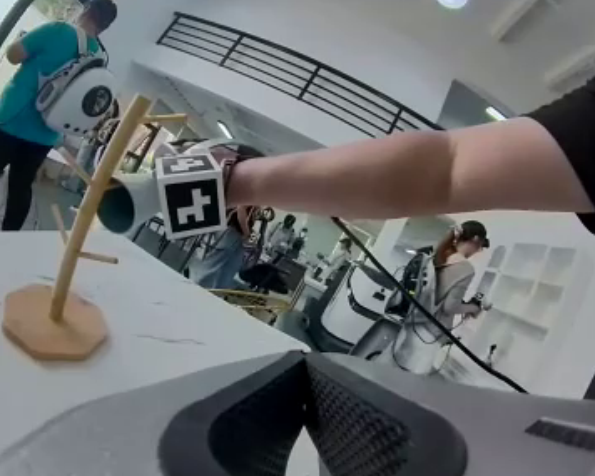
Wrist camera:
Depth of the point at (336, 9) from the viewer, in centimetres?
It's roughly 330.6 centimetres from the lens.
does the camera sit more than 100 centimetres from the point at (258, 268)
yes
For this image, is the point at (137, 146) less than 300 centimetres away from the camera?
no
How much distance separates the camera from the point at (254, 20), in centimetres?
I'd say 343.2 centimetres.
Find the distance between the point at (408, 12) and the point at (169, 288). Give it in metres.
That's roughly 5.225 metres.
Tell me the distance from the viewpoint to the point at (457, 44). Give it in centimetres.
The depth is 317.2 centimetres.
